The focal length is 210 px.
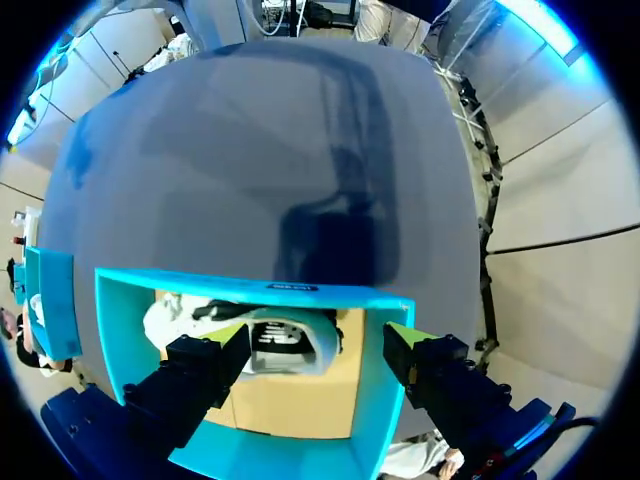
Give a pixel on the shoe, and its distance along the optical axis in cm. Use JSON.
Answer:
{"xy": [285, 340], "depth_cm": 24.8}

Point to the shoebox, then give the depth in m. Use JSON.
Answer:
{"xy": [249, 291], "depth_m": 0.177}

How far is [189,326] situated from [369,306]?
8.05 inches

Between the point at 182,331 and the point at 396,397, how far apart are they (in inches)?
9.80

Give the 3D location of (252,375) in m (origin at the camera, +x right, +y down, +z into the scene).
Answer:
(-0.070, 0.139, 0.186)

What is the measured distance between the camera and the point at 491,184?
120.5 centimetres

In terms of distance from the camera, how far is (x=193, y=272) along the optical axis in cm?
29.7

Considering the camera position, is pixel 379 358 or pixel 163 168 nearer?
pixel 379 358

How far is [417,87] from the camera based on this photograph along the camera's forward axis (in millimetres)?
368

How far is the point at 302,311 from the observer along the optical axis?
0.724 ft

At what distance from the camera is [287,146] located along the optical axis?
329 millimetres

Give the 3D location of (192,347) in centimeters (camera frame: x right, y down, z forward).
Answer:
(-4.9, 4.0, 6.5)

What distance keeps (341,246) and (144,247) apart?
0.359 m

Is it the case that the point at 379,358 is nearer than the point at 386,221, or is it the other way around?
the point at 379,358

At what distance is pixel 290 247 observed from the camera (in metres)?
0.309

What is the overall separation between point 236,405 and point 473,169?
1817 mm

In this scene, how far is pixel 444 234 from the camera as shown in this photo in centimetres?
32.4

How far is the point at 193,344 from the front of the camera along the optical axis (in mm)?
68

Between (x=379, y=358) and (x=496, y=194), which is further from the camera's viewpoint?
(x=496, y=194)
